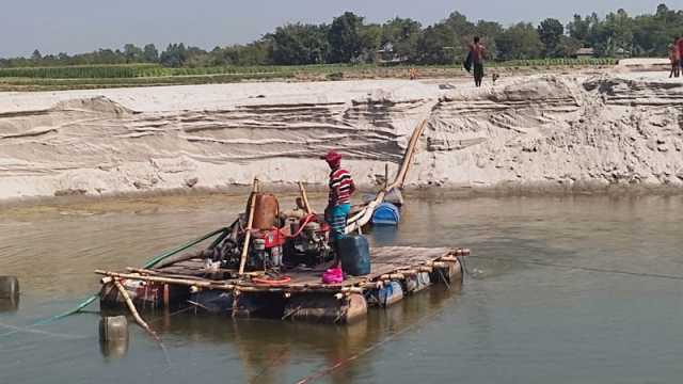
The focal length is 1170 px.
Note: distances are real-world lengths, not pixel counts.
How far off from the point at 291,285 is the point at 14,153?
44.9ft

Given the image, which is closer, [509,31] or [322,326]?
[322,326]

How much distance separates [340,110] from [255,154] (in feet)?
6.76

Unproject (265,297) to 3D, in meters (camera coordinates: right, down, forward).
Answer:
(-0.85, 1.17, 13.02)

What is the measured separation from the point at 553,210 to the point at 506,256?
15.6 ft

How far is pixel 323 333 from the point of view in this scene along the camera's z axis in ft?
39.6

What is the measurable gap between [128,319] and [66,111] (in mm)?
12668

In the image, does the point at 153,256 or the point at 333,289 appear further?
the point at 153,256

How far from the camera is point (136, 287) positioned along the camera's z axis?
13602mm

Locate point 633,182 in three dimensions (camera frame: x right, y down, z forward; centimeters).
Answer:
(572, -18, 2297)

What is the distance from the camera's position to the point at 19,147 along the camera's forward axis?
24.5 metres

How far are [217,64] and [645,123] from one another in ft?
131

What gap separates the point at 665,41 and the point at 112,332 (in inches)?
2129

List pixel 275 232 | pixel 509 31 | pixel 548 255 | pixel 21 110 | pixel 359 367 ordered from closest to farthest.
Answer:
pixel 359 367 → pixel 275 232 → pixel 548 255 → pixel 21 110 → pixel 509 31

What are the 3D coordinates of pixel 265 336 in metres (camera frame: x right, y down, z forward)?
(-0.79, 1.50, 12.15)

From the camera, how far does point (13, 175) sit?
2423cm

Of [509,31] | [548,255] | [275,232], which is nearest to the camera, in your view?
[275,232]

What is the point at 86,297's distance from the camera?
14359 millimetres

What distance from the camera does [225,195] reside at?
24.0 metres

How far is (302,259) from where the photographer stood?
13898mm

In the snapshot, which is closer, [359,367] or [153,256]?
[359,367]

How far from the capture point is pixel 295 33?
57531 millimetres

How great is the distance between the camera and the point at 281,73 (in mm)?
44375
